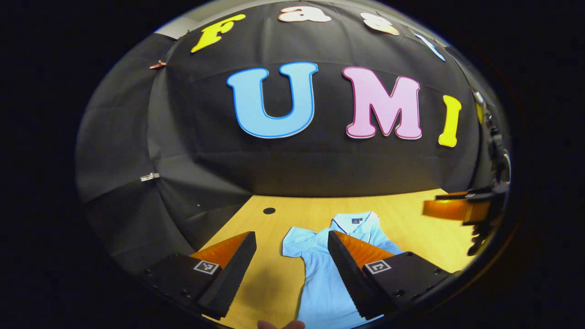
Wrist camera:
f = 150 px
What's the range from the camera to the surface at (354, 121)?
466 millimeters.
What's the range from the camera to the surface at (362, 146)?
502 millimeters.
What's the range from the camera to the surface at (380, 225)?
405 millimeters.
